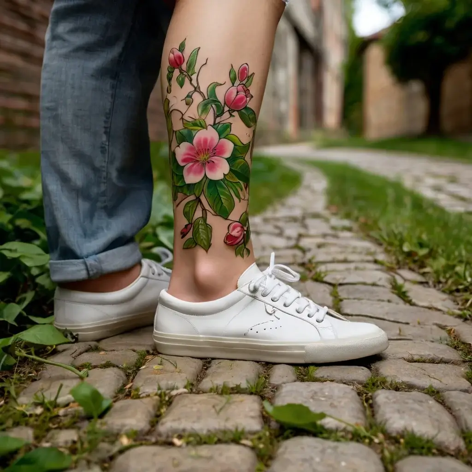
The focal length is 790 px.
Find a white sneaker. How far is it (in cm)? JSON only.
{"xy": [262, 325], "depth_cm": 95.4}
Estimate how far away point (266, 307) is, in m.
0.961
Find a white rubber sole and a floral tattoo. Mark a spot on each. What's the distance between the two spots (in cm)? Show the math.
White rubber sole: at (269, 349), depth ≈ 95.0 cm
Floral tattoo: at (209, 151), depth ≈ 94.6 cm
Difference across the image ≈ 24.8 cm
Depth difference = 95.0 − 94.6 = 0.4 cm
Straight-line distance = √(difference across the image² + depth difference²) = √(24.8² + 0.4²) = 24.8 cm
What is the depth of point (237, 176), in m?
0.958
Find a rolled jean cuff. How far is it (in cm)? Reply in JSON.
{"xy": [95, 264], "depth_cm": 101.3}
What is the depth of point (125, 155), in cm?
106.6
